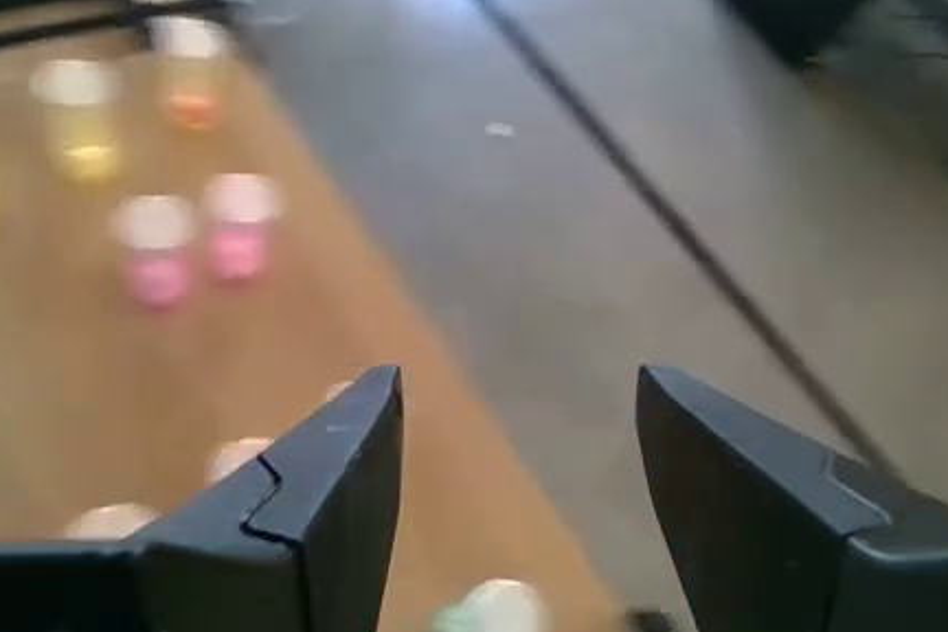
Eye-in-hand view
Query: Report fingertip-to-pink bottle @ 242,205 range. Use mm.
Result: around 232 millimeters
Query: how far forward along the approach axis is the white cap @ 154,222 relative to the finger tips
Use mm.
Result: around 184 millimeters
Query: lateral offset of the white cap @ 154,222 from the gripper fingers, in mm?
Result: 138 millimeters to the left
